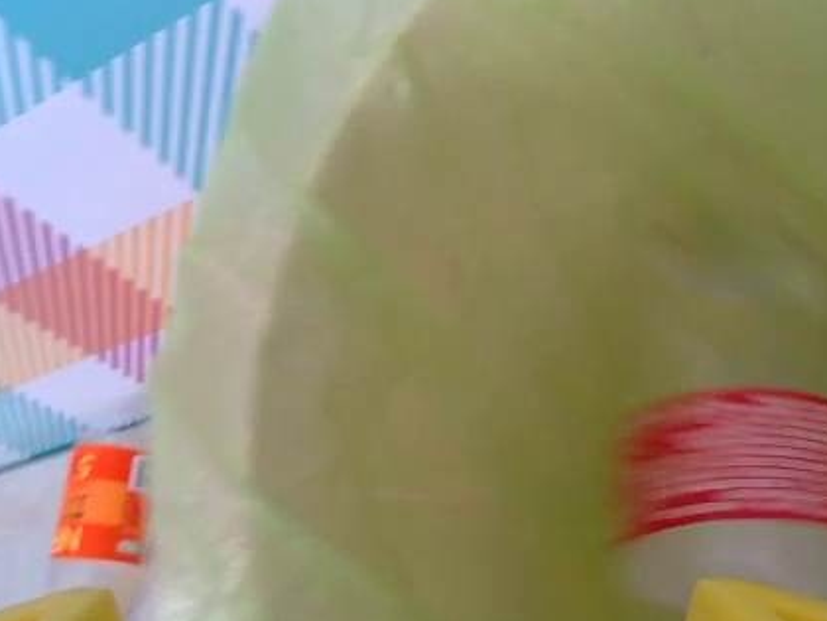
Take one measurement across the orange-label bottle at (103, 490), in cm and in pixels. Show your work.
Actual size ≈ 7.4 cm
Edges: (98, 558), (107, 444)
Apparent size = sqrt((107 - 98)^2 + (558 - 444)^2) = 114 px
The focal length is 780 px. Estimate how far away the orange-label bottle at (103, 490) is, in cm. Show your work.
Depth = focal length * actual size / apparent size = 780 * 7.4 / 114 = 50.6 cm
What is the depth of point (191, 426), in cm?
12.6
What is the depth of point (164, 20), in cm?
32.4
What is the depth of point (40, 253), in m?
0.448
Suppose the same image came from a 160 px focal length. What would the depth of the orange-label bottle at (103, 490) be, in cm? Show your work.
Depth = focal length * actual size / apparent size = 160 * 7.4 / 114 = 10.4 cm
